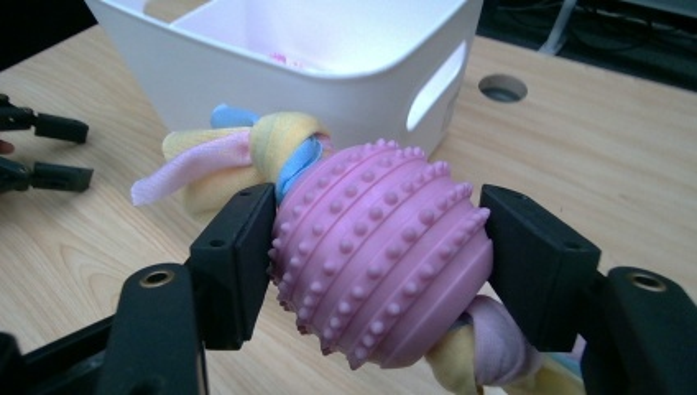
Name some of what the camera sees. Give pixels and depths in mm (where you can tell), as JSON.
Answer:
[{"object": "pink knobbed rubber ball", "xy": [382, 254], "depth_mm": 74}, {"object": "knotted pastel fabric rope", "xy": [239, 155]}]

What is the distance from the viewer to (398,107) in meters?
0.187

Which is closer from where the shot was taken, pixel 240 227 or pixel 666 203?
pixel 240 227

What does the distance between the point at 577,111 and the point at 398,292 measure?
1.199ft

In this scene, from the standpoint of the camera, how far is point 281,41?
39.9 centimetres

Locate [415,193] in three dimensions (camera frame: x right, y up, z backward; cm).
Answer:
(1.5, 0.1, -8.1)

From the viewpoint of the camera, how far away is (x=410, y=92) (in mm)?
187

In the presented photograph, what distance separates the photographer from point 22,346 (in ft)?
0.797

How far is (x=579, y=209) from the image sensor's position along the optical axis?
0.916 ft

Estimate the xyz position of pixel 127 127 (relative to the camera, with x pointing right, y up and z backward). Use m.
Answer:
(-0.232, 0.073, -0.374)

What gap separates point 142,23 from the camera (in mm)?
207

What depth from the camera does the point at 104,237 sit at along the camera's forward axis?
0.293 metres

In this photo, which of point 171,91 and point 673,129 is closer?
point 171,91

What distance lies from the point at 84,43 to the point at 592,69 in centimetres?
64.0

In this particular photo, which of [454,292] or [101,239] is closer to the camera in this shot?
[454,292]

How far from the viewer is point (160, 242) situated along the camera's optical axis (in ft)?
0.939

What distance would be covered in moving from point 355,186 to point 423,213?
0.016 m

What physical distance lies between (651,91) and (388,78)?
0.356 m
